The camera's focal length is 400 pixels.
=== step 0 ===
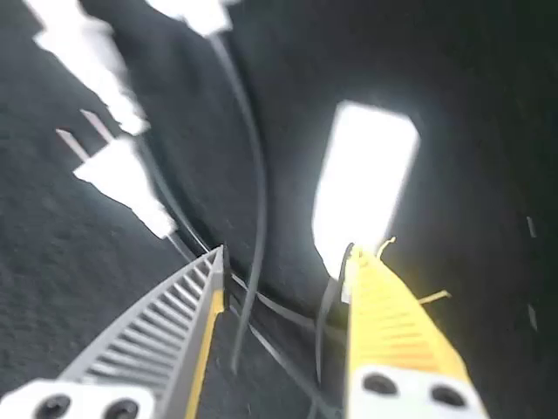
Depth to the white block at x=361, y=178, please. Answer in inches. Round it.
around 6 inches
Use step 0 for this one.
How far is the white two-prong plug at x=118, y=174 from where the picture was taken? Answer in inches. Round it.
around 6 inches
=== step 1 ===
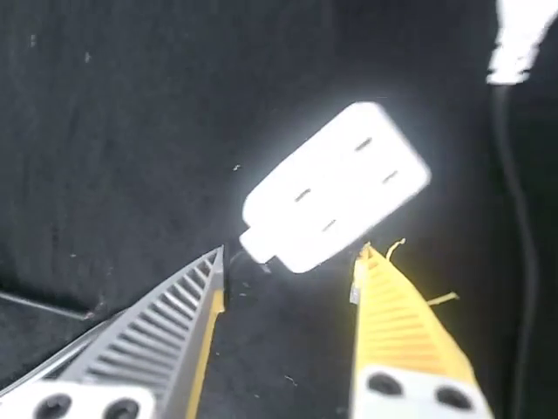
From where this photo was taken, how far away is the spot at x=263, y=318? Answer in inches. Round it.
around 6 inches
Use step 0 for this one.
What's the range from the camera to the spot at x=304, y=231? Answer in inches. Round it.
around 6 inches
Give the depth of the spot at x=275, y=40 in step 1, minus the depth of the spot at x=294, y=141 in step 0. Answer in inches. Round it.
-1 inch
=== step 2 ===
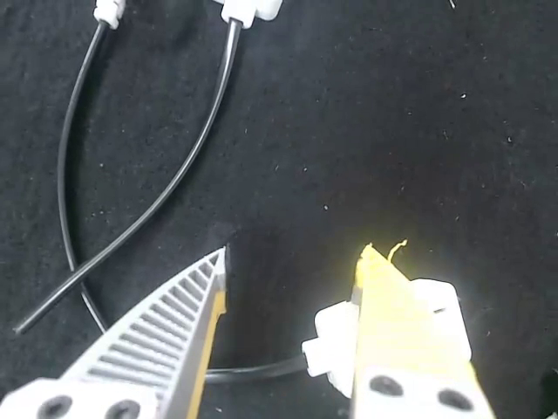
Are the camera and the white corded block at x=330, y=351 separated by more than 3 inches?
yes
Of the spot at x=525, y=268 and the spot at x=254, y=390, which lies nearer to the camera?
the spot at x=254, y=390
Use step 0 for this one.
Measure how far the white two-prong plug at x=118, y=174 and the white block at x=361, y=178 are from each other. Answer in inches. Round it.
around 4 inches
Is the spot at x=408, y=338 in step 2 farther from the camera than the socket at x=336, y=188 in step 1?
no
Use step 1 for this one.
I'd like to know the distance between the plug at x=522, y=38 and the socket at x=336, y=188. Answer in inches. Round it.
around 3 inches
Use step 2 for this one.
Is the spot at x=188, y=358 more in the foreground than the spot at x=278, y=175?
yes
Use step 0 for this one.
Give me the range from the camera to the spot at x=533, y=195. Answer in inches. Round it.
around 6 inches
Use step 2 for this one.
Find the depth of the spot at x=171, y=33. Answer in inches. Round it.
around 6 inches
